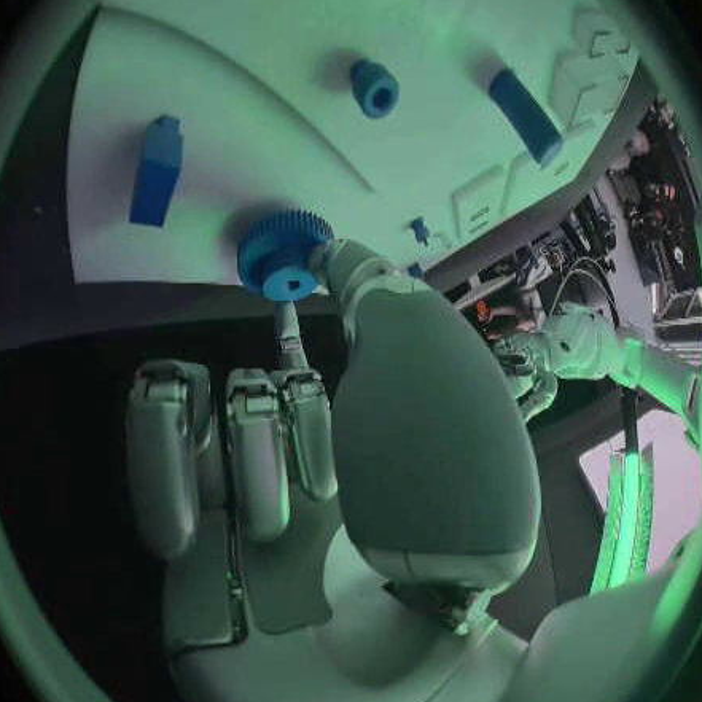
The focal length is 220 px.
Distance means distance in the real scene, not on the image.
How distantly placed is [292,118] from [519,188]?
24.2cm

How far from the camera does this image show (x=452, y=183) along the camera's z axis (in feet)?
0.469

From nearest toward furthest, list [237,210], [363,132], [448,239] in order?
1. [363,132]
2. [237,210]
3. [448,239]

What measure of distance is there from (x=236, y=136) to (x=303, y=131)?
0.028 metres

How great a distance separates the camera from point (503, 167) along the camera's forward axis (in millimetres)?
137

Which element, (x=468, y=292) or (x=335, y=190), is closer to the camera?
(x=335, y=190)

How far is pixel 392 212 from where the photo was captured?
155 millimetres

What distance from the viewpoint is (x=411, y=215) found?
0.557ft

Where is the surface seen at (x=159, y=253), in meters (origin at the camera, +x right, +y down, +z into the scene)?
(-0.105, -0.043, 0.085)

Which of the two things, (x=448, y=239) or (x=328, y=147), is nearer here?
(x=328, y=147)

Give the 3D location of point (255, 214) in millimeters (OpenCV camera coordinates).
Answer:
(-53, -61, 103)

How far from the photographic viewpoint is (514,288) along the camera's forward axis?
125.9cm

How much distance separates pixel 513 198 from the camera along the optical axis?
182 mm

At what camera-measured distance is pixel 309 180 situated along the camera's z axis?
99mm

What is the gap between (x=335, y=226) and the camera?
144mm

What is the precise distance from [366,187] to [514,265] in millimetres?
1592

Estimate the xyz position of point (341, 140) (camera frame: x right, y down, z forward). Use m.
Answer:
(-0.004, -0.070, 0.073)

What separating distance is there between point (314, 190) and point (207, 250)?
0.229 feet

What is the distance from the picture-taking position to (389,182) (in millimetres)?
115

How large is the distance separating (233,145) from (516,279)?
1660mm

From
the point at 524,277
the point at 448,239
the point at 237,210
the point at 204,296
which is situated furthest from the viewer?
the point at 524,277

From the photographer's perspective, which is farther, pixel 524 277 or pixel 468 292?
pixel 468 292

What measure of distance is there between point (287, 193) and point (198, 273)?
0.244ft
